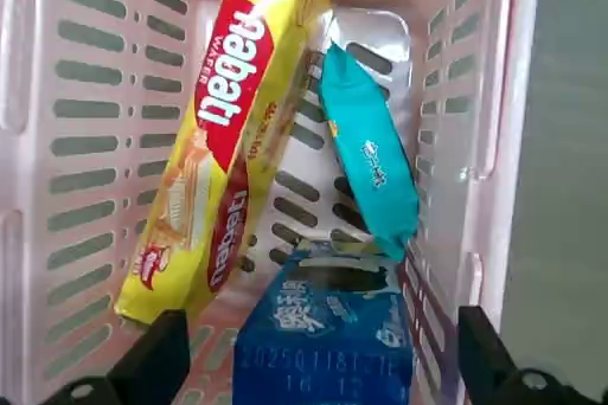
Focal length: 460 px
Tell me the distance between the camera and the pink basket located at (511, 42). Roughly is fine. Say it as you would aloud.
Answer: sixteen centimetres
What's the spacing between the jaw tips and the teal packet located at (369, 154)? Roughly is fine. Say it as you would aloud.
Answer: thirteen centimetres
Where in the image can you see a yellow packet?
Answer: (226, 130)
